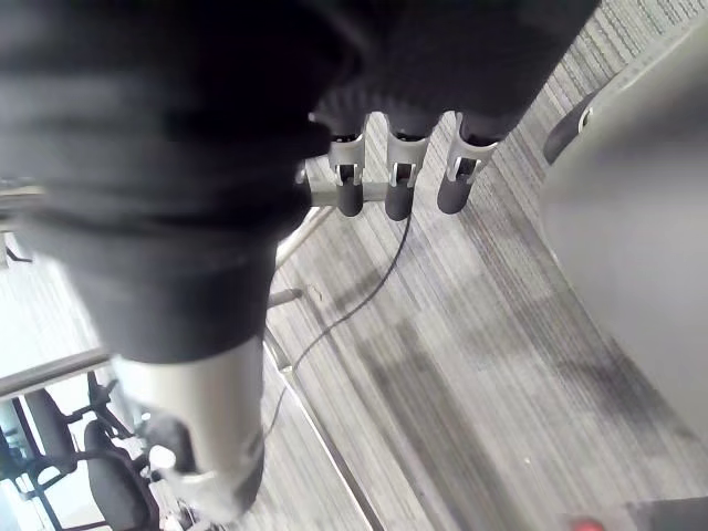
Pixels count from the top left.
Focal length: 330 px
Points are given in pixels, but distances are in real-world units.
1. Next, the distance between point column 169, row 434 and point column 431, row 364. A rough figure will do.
26 inches.
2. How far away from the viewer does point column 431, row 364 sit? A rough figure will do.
27 inches.
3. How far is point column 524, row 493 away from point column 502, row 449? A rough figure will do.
4 inches.
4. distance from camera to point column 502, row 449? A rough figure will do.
25 inches.
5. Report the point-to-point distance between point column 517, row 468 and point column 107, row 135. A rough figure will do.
31 inches.
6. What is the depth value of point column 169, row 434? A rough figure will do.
3 inches.
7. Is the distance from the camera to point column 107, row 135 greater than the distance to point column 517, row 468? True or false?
False.
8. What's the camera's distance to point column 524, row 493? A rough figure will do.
25 inches.
